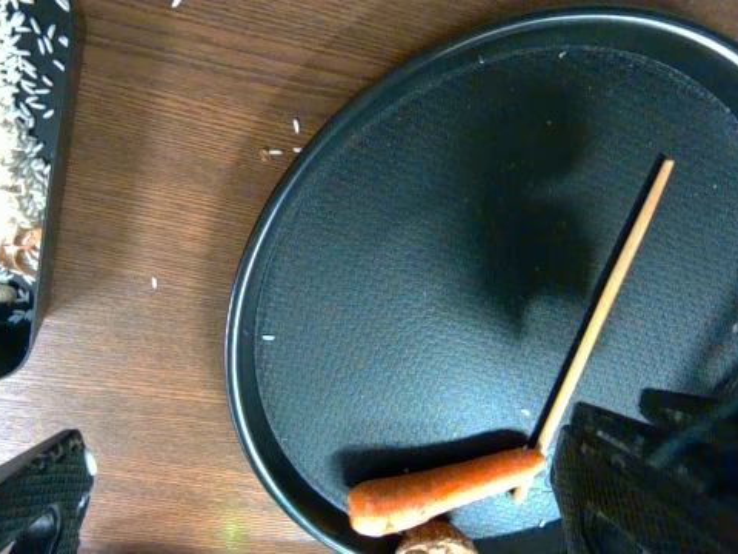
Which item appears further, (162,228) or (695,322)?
(695,322)

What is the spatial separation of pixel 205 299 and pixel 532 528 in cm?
29.2

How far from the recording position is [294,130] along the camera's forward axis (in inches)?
9.76

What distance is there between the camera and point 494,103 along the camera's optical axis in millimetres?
260

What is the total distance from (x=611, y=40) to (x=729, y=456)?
0.200 metres

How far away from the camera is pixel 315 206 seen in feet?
0.850

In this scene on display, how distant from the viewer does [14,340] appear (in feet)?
0.792

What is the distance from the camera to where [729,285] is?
1.101 ft

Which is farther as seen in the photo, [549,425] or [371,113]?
[549,425]

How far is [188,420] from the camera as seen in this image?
292 mm

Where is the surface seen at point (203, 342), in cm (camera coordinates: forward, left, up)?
(27.6, 9.4, -3.7)

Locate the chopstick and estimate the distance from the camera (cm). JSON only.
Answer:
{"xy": [609, 300], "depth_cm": 31.8}

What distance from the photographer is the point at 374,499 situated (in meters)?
0.307

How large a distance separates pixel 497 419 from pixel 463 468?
3.9 cm

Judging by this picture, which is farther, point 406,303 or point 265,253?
point 406,303

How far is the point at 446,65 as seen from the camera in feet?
0.804

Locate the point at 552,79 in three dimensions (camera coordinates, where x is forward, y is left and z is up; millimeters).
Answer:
(262, -93, 101)

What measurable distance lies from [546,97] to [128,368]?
0.270 meters
